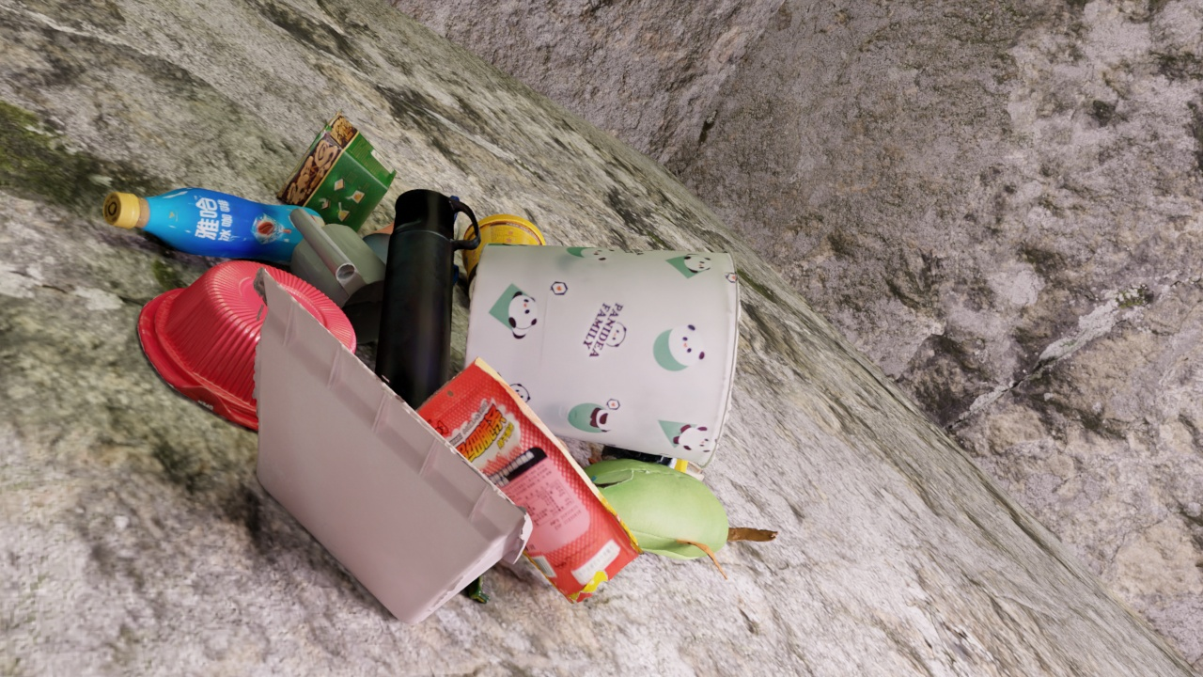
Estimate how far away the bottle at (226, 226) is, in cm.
84.2
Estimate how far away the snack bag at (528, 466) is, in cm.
71.0
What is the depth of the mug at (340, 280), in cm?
87.2
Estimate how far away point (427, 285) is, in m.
0.780
